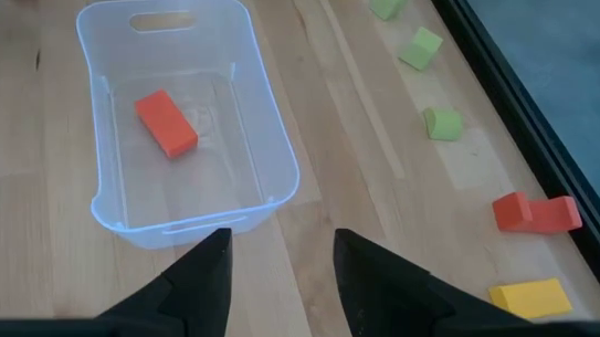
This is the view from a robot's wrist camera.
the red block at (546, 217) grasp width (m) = 0.03
